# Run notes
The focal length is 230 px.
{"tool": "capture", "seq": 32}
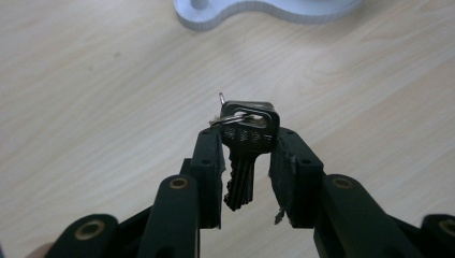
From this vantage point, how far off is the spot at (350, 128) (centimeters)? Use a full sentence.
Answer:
The picture puts the spot at (350, 128) at a depth of 25.0 centimetres.
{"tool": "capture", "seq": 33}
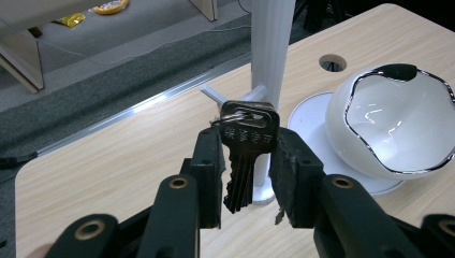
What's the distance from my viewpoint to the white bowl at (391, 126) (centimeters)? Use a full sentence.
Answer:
The white bowl at (391, 126) lies at roughly 30.9 centimetres from the camera.
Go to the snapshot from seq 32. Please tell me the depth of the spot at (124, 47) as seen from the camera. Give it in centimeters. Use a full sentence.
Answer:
The distance between the lens and the spot at (124, 47) is 26.9 centimetres.
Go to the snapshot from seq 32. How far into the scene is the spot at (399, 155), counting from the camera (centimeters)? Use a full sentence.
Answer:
Seen from the camera, the spot at (399, 155) lies at a depth of 24.4 centimetres.
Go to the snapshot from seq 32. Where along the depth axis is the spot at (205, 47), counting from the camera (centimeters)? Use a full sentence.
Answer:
The camera is separated from the spot at (205, 47) by 26.8 centimetres.
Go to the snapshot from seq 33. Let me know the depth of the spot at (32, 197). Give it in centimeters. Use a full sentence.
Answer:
The spot at (32, 197) sits 31.5 centimetres from the camera.
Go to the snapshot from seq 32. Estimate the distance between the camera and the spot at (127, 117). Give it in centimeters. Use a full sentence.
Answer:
Looking through the camera, the spot at (127, 117) is about 25.3 centimetres away.
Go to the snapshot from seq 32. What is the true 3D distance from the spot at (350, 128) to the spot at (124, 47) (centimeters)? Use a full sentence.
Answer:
The distance of the spot at (350, 128) from the spot at (124, 47) is about 27.0 centimetres.
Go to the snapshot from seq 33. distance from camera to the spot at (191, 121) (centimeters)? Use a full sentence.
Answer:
The distance from the camera to the spot at (191, 121) is 36.8 centimetres.
